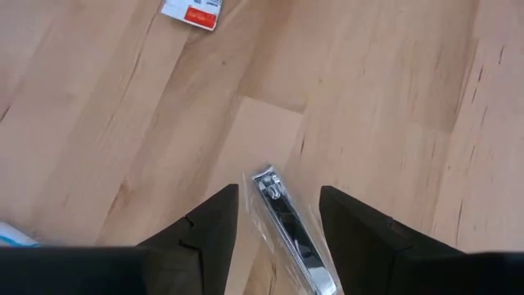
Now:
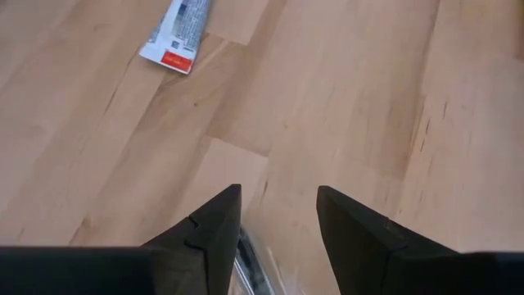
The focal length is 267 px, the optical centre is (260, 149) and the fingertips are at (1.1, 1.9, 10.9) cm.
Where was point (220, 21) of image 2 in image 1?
out of view
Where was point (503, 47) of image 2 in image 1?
out of view
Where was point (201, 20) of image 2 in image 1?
out of view
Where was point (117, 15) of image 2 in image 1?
out of view
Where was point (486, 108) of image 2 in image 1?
out of view
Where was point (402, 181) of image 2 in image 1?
[450, 134]
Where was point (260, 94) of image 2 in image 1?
[291, 48]
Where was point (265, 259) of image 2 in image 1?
[305, 217]
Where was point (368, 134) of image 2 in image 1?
[412, 86]
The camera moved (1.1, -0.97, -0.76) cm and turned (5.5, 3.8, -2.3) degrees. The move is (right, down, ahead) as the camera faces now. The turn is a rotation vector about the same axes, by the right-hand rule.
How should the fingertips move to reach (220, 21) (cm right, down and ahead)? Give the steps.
Same point in image 1: out of view, so can't triangulate
Estimated depth ≈ 20.4 cm
Right of the camera = (x - centre x) · depth / focal length = (220 - 260) · 20.4 / 267 = -3.1 cm
Down from the camera = (y - centre y) · depth / focal length = (21 - 149) · 20.4 / 267 = -9.8 cm
Offset = (right, down, depth) - fingertips = (-3.1, -9.8, 20.4) - (1.1, 1.9, 10.9) = (-4.2, -11.7, 9.5) cm
Between the fingers? no
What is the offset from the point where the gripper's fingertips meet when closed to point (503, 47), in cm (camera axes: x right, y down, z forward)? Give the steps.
Same point in image 1: out of view, so can't triangulate
Estimated depth ≈ 21.6 cm
Right of the camera ≈ 20.0 cm
Down from the camera ≈ -8.4 cm
Offset = (right, down, depth) - fingertips = (20.0, -8.4, 21.6) - (1.1, 1.9, 10.9) = (18.9, -10.3, 10.7) cm
Between the fingers? no
